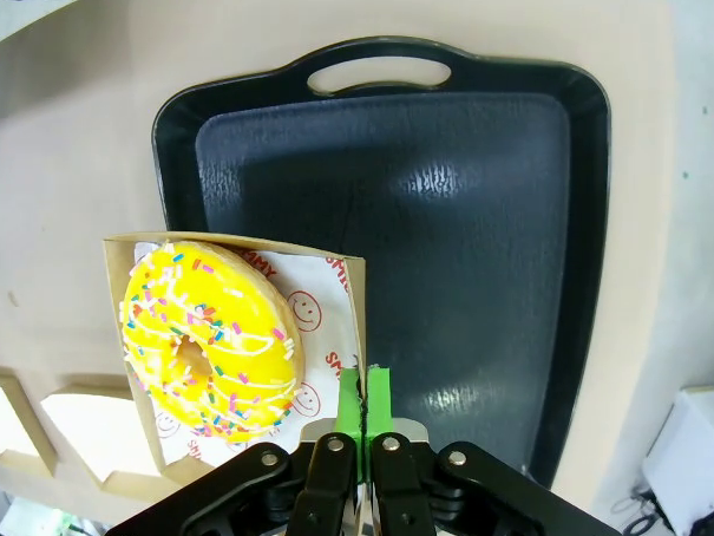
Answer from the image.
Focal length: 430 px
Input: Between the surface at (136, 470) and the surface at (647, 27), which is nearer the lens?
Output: The surface at (647, 27)
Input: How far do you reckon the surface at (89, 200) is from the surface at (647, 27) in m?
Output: Roughly 0.439 m
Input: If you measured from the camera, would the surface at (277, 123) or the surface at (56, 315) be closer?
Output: The surface at (277, 123)
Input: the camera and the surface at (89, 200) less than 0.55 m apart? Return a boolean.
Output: True
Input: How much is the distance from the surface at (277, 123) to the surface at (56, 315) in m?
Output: Roughly 0.273 m
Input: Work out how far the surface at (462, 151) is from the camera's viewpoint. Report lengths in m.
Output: Roughly 0.261 m
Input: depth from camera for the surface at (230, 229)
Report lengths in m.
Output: Roughly 0.286 m
